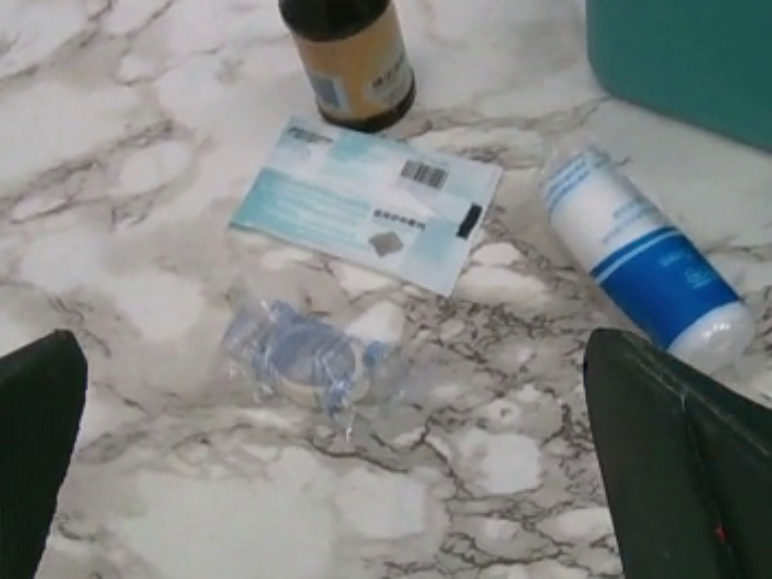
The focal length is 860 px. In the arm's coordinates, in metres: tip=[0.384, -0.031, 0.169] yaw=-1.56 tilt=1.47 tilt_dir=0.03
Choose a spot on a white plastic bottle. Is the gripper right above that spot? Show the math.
White plastic bottle: pixel (643, 264)
Going straight down, the gripper lands at: (451, 566)
Error right in the picture ≈ 0.072 m
Error up in the picture ≈ 0.081 m
Picture right, in the arm's axes = (cos(yaw), sin(yaw)) = (cos(-1.56), sin(-1.56)) = (0.011, -1.000)
Picture up, in the arm's axes = (-sin(yaw), cos(yaw)) = (1.000, 0.011)
Move = error right · picture right + error up · picture up = 0.072 · (0.011, -1.000) + 0.081 · (1.000, 0.011) = (0.082, -0.071) m
New position = tip + move = (0.384, -0.031) + (0.082, -0.071) = (0.466, -0.102) m
Length of the move = √(0.082² + (-0.071)²) = 0.108 m
Lined up (within 0.02 m)? 0.108 ≥ 0.02, so no
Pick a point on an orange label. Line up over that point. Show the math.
Orange label: pixel (360, 73)
Going straight down, the gripper lands at: (451, 566)
Error right in the picture ≈ -0.021 m
Error up in the picture ≈ 0.181 m
Picture right, in the arm's axes = (cos(yaw), sin(yaw)) = (cos(-1.56), sin(-1.56)) = (0.011, -1.000)
Picture up, in the arm's axes = (-sin(yaw), cos(yaw)) = (1.000, 0.011)
Move = error right · picture right + error up · picture up = -0.021 · (0.011, -1.000) + 0.181 · (1.000, 0.011) = (0.181, 0.023) m
New position = tip + move = (0.384, -0.031) + (0.181, 0.023) = (0.565, -0.008) m
Length of the move = √(0.181² + 0.023²) = 0.182 m
Lined up before the move (within 0.02 m)? 0.182 ≥ 0.02, so no
